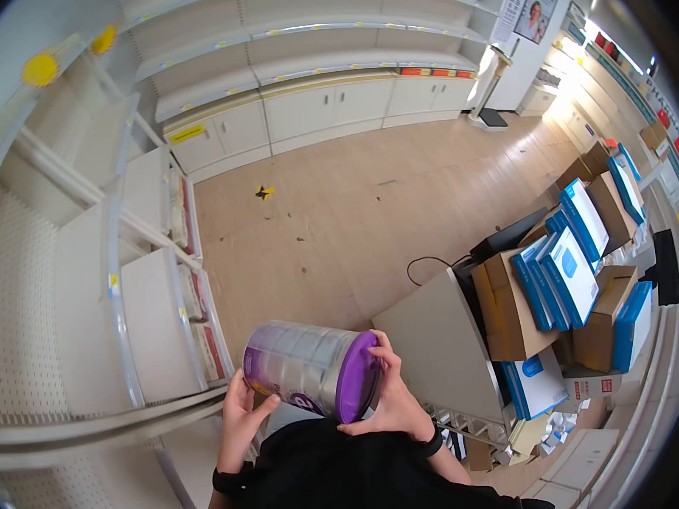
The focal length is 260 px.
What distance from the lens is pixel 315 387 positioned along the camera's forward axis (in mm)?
274

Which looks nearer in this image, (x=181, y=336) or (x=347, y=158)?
(x=181, y=336)

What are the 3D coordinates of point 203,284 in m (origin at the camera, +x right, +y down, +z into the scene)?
(-0.676, 0.152, 1.178)

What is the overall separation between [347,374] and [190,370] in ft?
2.426

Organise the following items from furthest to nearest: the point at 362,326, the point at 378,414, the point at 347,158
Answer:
the point at 347,158 > the point at 362,326 > the point at 378,414

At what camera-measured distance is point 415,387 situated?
1.094 meters

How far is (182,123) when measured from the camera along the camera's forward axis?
1148 mm

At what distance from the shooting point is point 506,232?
2.269 feet

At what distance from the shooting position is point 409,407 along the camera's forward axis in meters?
0.287

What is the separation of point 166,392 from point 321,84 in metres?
1.812

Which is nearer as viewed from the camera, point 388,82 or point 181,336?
point 181,336

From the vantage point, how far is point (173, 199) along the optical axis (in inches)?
44.98

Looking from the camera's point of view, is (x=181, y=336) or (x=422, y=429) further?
(x=181, y=336)

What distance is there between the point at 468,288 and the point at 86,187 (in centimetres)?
117.6

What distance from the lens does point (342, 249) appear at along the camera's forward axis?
153.0 cm

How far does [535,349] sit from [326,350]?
1.527ft

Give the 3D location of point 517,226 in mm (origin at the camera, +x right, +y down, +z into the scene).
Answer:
(599, -95, 720)

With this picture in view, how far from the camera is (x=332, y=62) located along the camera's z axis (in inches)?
50.40

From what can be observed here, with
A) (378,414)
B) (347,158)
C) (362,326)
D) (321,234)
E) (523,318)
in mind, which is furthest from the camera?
(347,158)

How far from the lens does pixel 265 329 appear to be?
36.2cm

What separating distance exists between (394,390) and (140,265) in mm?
1041

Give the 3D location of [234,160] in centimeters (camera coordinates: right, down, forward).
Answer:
(-70.7, -65.4, 161.0)

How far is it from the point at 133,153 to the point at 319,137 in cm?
130.1
